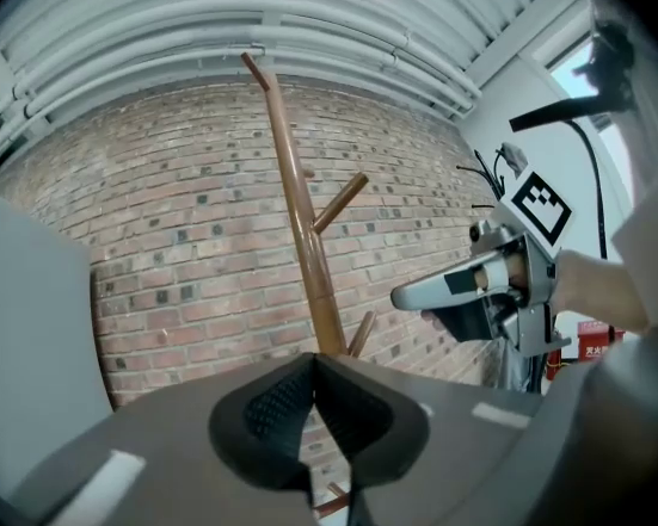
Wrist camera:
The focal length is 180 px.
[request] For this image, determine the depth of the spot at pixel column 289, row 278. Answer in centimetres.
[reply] 52.9 centimetres
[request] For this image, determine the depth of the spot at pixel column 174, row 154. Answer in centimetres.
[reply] 47.8 centimetres
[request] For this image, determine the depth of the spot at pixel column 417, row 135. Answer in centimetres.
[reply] 103.6 centimetres
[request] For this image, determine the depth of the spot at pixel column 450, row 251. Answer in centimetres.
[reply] 83.2 centimetres
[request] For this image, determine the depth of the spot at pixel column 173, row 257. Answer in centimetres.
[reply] 42.1 centimetres
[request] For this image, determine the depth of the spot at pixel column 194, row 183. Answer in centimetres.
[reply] 48.6 centimetres
